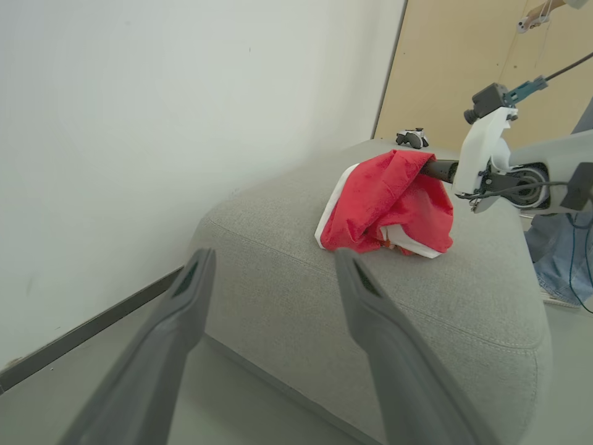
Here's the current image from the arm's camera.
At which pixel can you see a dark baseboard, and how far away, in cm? (70, 337), 60.9 cm
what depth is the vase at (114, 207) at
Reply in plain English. I can't see the vase here.
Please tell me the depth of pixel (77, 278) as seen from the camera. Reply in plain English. Approximately 59.1 cm.
